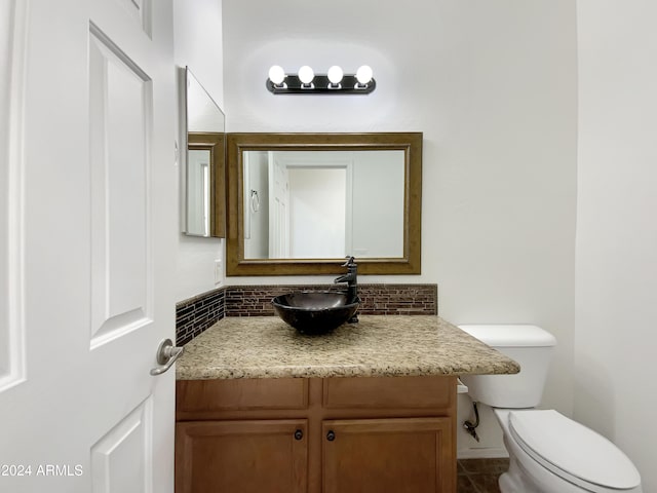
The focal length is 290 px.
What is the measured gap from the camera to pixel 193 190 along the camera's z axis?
118cm

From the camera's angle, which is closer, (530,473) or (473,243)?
(530,473)

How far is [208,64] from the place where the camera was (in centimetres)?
134

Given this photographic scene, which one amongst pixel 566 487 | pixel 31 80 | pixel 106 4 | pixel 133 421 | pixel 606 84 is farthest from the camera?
pixel 606 84

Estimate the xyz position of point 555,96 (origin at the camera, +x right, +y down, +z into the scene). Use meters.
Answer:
(1.21, -0.80, 1.54)

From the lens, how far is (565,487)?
3.13 ft

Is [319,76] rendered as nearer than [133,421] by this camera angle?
No

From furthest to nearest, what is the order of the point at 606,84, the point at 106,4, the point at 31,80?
1. the point at 606,84
2. the point at 106,4
3. the point at 31,80

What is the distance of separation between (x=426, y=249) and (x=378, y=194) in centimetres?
38

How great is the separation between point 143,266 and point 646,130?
1.94 metres

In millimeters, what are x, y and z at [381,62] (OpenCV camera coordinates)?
(276, -962, 1516)

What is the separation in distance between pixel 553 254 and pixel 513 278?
0.25 metres

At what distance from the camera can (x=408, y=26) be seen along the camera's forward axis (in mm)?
1514

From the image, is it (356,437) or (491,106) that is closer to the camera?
(356,437)

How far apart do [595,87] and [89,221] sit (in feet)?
6.99

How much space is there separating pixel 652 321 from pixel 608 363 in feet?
0.99

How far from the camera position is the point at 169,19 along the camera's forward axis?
75cm

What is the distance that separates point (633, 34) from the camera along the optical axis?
4.22 feet

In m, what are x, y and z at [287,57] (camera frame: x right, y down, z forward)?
(-0.21, -0.98, 1.51)

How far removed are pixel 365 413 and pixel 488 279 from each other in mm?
1005

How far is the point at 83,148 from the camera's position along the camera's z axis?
476mm

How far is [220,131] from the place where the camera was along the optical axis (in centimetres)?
142

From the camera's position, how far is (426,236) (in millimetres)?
1533
